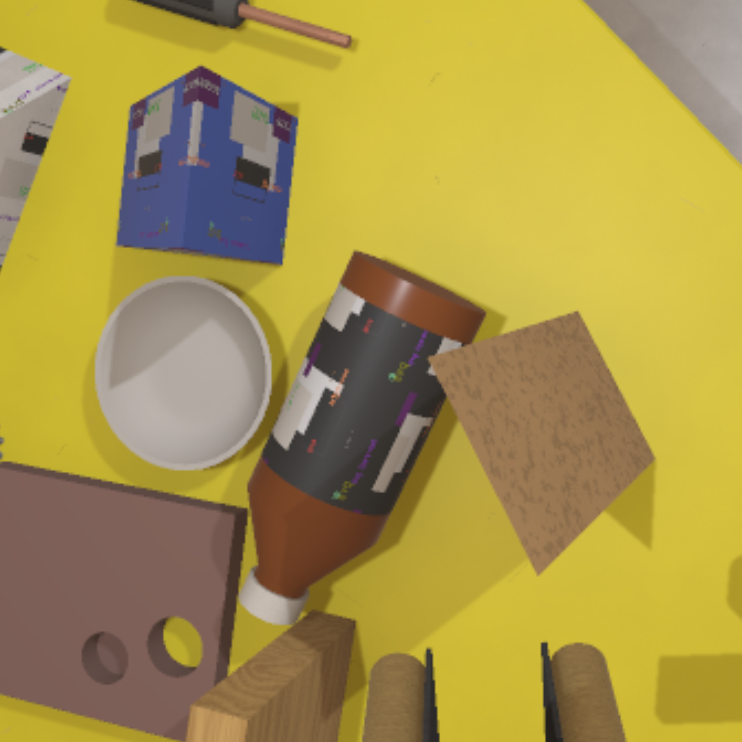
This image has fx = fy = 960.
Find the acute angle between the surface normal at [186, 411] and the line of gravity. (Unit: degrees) 2
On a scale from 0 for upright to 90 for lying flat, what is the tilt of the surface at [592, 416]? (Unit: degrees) 14
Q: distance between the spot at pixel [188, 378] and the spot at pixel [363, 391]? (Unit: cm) 12.9
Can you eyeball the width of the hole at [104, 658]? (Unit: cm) 2.7
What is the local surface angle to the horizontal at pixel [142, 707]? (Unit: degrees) 0
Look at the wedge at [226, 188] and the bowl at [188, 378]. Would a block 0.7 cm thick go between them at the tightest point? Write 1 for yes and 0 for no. 1
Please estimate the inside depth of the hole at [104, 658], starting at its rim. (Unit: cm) 1.4
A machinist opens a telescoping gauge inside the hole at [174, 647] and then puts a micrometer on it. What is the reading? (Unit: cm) 3.1
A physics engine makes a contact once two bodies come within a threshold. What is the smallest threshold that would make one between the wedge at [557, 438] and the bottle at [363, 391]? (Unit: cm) 1.1
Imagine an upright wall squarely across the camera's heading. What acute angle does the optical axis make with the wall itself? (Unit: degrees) 18
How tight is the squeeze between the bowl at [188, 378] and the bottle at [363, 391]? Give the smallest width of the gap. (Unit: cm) 1.5
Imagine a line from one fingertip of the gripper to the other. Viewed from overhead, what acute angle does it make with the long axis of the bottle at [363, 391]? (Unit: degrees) 60
